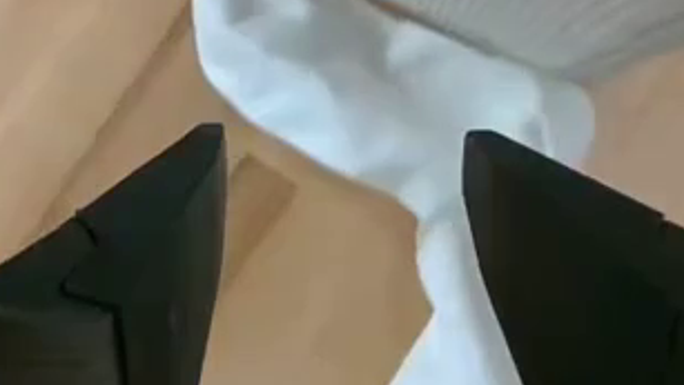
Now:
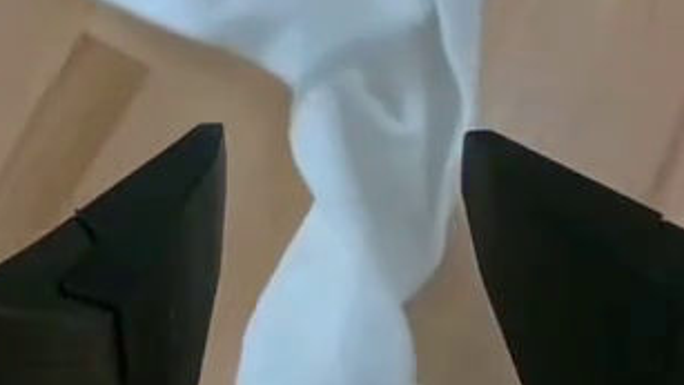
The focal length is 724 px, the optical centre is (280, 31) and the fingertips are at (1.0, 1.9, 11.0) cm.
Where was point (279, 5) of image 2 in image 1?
[413, 152]
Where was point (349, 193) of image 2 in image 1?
[467, 312]
